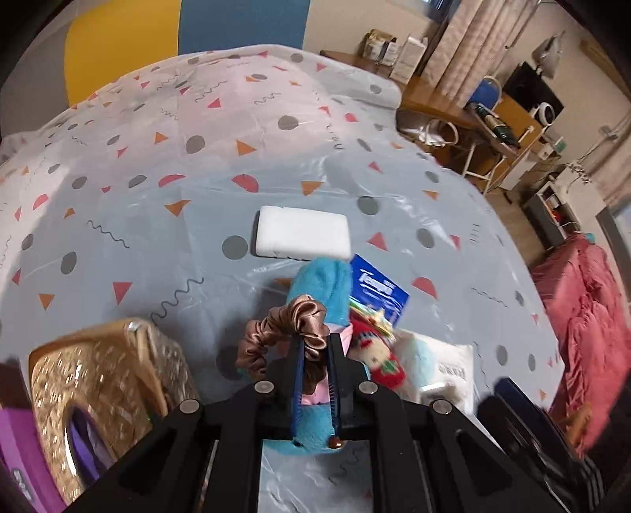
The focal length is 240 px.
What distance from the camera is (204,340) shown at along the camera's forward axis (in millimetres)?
202

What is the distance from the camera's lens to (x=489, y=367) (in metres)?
0.253

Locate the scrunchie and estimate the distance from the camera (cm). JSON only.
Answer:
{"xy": [283, 327], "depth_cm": 12.9}

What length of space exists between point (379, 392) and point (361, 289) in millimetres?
161

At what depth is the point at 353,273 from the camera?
23.7cm

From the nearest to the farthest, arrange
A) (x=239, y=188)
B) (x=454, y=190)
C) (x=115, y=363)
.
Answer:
(x=115, y=363), (x=239, y=188), (x=454, y=190)

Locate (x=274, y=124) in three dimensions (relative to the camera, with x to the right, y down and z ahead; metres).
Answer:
(-0.057, -0.222, 0.303)

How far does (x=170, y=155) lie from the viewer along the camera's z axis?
0.286m

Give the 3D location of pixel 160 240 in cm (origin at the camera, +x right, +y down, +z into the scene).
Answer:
(-17.1, -3.9, 23.0)

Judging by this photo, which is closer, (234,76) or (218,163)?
(218,163)

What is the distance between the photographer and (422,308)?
0.268 meters

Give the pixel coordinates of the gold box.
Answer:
(99,379)

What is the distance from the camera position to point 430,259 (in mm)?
306

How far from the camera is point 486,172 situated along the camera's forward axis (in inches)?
54.61

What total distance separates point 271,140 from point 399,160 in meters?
0.241

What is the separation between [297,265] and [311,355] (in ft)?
0.492

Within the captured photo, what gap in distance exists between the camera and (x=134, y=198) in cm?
24.4

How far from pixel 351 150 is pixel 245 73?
276 millimetres

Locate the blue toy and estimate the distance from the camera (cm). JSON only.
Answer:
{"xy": [322, 280], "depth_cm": 17.8}

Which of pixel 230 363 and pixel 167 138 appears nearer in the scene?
pixel 230 363
